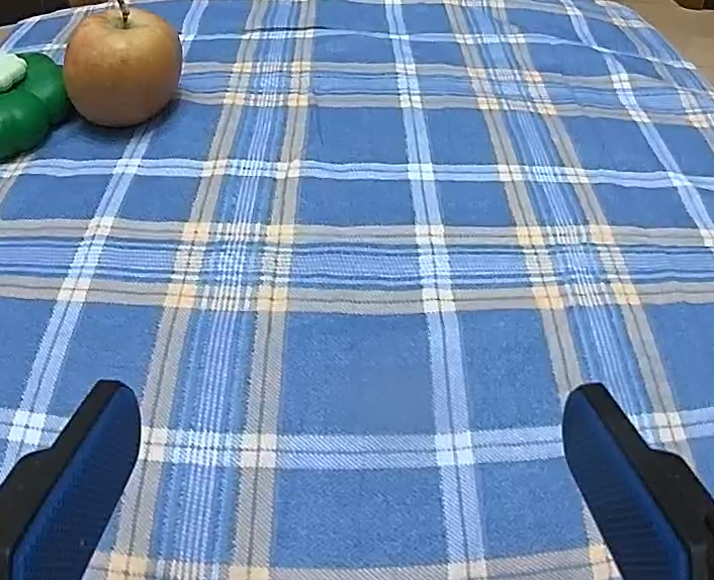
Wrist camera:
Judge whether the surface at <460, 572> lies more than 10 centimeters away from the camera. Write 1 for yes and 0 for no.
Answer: 1
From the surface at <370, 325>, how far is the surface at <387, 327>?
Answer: Around 0.7 centimeters, point to point.
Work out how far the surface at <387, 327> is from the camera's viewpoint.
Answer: Around 23.9 centimeters.
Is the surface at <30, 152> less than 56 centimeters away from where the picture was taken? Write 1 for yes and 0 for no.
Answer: 1
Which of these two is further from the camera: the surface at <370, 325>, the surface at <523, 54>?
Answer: Farther: the surface at <523, 54>
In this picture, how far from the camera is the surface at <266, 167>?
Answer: Approximately 30.3 centimeters.
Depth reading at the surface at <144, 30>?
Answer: The camera is 29.5 centimeters from the surface at <144, 30>.
